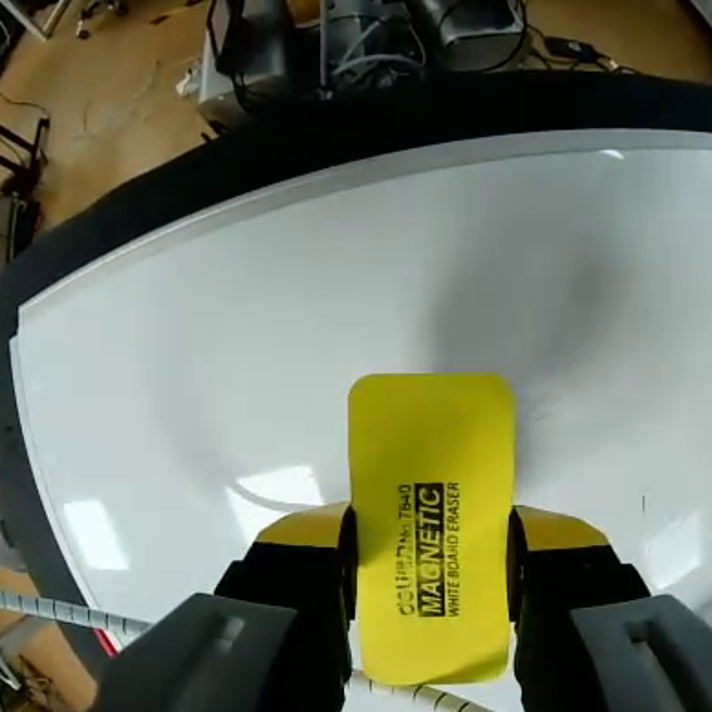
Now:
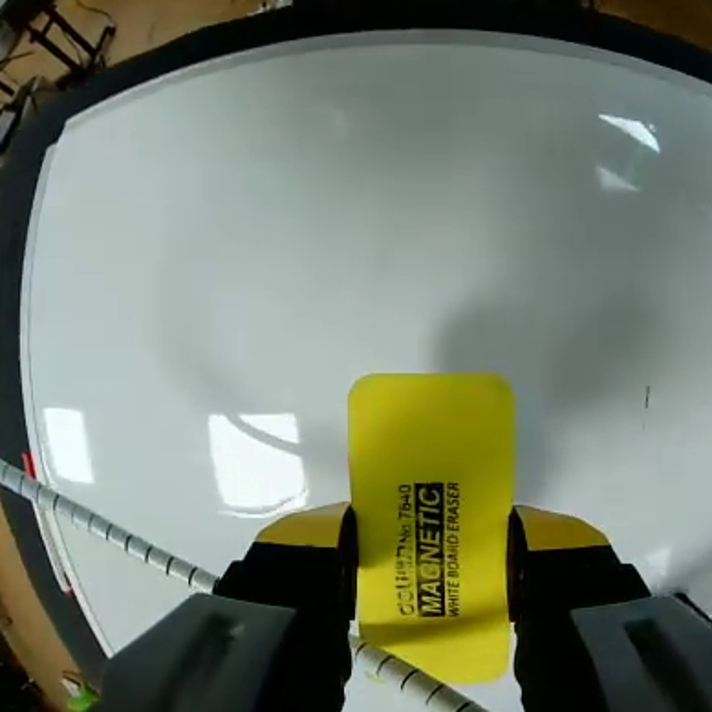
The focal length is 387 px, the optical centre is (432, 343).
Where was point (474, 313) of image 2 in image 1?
hidden
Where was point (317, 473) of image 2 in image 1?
hidden
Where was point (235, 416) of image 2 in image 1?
hidden
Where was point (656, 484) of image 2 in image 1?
[659, 561]
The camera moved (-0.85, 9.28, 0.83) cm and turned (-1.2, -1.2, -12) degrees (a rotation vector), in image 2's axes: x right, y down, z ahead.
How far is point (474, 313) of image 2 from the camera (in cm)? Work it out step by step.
Same point in image 1: hidden, so can't triangulate
Depth by eye ≈ 19.2 cm
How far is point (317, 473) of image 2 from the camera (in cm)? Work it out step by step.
Same point in image 1: hidden, so can't triangulate
Depth by eye ≈ 18.8 cm
